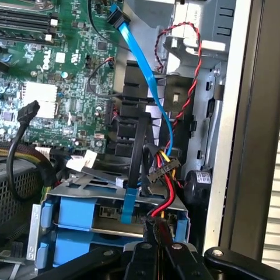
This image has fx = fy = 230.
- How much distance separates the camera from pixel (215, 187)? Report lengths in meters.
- 0.163 m
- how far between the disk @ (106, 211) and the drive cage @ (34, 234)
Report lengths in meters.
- 0.058 m
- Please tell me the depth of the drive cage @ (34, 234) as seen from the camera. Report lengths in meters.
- 0.175 m
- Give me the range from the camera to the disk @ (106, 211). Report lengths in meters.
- 0.181 m
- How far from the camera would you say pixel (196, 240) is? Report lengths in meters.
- 0.180 m
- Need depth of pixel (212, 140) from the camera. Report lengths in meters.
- 0.209 m
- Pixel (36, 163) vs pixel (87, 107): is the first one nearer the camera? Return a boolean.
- true
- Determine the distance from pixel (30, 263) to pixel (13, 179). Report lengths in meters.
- 0.082 m
